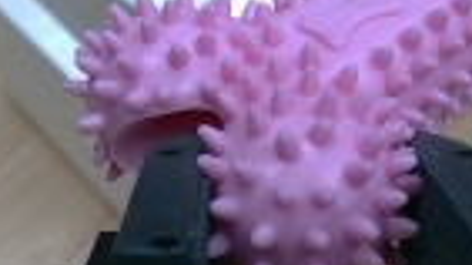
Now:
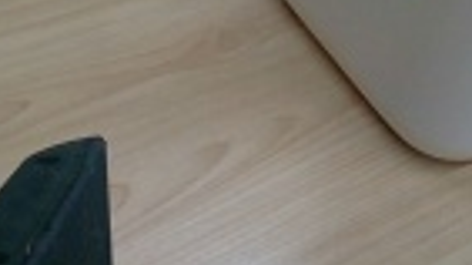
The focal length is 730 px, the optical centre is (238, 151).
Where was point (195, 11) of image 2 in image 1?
out of view
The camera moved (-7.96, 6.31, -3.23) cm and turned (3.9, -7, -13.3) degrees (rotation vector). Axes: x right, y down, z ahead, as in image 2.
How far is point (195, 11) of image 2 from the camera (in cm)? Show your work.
Same point in image 1: out of view, so can't triangulate
Estimated depth ~ 38.2 cm
